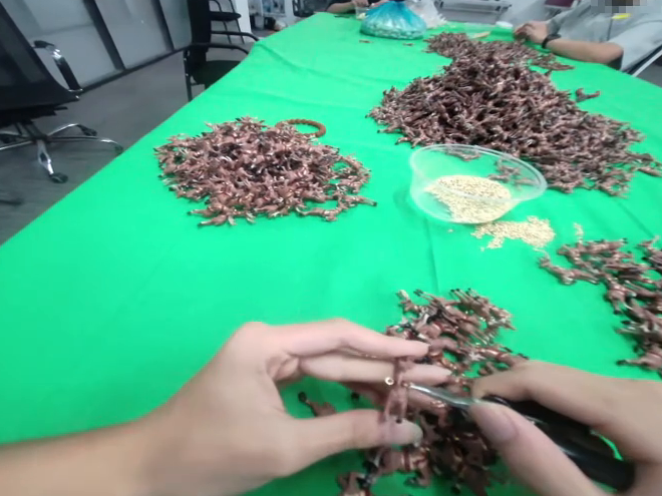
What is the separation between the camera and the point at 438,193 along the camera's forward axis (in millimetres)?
378

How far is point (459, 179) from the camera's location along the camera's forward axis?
1.273 feet

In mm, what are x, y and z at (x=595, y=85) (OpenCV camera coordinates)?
(751, -614, 861)

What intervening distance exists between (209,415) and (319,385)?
8.9 cm

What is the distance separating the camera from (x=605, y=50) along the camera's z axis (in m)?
1.066

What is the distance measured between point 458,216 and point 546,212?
122 mm

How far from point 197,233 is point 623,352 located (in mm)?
383

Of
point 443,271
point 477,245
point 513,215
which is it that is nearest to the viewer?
point 443,271

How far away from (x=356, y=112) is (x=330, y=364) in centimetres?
59.2

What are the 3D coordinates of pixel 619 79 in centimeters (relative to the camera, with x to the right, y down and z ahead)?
(88.1, -68.4, 92.4)

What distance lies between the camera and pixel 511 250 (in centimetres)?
32.7

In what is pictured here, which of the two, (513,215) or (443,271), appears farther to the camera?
(513,215)

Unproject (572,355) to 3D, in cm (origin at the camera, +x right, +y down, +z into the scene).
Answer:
(17.9, 10.5, 24.4)

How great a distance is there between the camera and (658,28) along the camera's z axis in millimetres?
1037

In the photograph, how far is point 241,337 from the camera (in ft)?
0.492

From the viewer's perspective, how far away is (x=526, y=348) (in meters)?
0.246

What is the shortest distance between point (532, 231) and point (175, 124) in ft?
1.757

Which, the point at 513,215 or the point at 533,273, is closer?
the point at 533,273

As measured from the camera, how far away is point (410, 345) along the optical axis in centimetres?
16.0

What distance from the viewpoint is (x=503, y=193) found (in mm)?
360

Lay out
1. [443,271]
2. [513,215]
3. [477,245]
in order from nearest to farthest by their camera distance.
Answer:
[443,271] → [477,245] → [513,215]

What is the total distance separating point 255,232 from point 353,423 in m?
0.229
